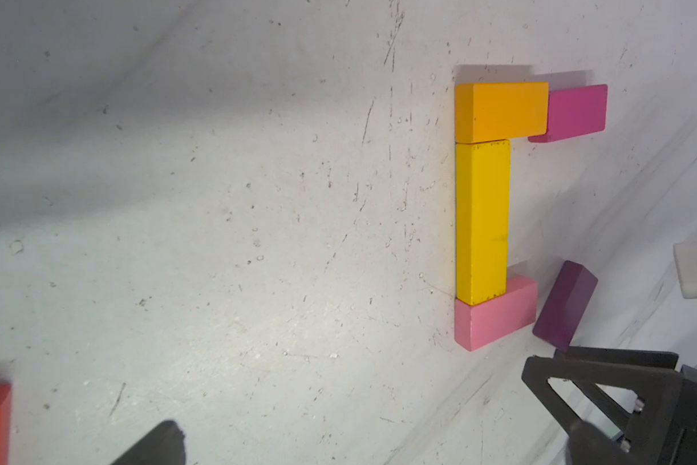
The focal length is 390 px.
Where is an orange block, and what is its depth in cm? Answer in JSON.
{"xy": [498, 110], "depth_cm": 21.2}
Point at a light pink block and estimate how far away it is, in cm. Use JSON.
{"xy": [493, 318], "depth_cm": 24.4}
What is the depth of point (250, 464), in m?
0.195
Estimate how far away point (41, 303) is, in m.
0.140
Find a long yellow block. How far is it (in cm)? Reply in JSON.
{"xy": [481, 220], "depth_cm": 22.3}
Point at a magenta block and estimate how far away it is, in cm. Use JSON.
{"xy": [576, 108], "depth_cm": 24.6}
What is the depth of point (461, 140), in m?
0.216
